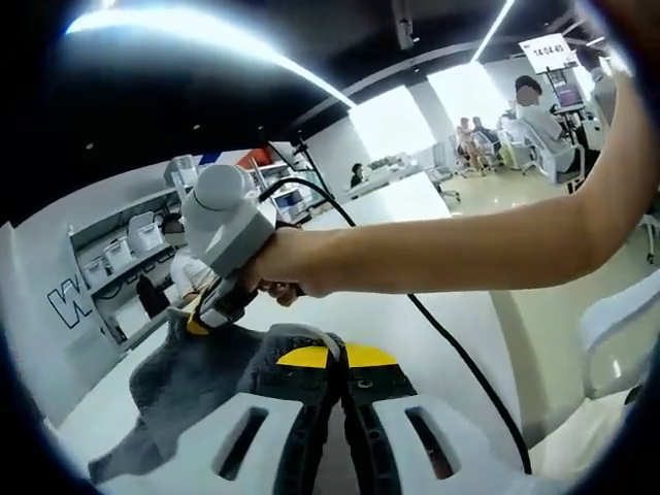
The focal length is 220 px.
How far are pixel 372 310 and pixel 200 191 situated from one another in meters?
0.211

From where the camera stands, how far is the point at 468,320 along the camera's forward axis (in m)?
0.146

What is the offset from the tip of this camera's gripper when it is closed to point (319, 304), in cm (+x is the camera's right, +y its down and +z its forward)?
(-2.0, 3.2, 18.4)

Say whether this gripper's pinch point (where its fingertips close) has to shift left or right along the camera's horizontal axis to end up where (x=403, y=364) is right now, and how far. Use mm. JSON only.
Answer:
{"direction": "right", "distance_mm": 55}

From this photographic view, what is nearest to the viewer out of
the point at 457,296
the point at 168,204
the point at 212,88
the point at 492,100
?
the point at 457,296

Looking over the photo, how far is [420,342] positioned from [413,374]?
0.032 metres

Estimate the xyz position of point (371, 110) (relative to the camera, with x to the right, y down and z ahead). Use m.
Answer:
(0.930, -3.435, 4.711)

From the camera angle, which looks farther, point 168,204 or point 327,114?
point 327,114

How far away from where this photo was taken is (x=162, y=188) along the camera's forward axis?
2330 millimetres

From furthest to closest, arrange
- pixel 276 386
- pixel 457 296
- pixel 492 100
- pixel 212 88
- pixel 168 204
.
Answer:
pixel 492 100 > pixel 168 204 > pixel 212 88 > pixel 457 296 > pixel 276 386

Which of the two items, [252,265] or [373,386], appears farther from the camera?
[252,265]

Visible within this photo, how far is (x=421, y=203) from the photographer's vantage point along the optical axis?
1.766 feet

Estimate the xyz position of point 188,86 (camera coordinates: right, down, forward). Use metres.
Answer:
(-1.667, -1.835, 1.554)

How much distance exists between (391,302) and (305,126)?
5.871 meters

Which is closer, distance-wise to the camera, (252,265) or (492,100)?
(252,265)

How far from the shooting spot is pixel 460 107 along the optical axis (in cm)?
389.4

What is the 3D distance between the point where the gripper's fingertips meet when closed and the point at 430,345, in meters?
0.084

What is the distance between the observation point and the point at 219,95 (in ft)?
6.903

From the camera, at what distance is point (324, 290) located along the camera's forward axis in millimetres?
166

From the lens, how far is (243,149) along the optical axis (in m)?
4.006

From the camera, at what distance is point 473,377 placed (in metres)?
0.099

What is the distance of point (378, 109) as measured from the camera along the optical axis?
4660mm

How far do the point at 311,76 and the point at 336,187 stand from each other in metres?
3.174

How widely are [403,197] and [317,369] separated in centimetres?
72.9

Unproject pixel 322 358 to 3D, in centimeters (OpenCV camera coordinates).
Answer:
(-0.6, 5.0, 9.0)

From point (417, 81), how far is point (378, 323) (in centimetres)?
604.7

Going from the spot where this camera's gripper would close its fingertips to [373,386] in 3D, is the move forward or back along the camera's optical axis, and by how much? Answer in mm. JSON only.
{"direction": "back", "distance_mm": 56}
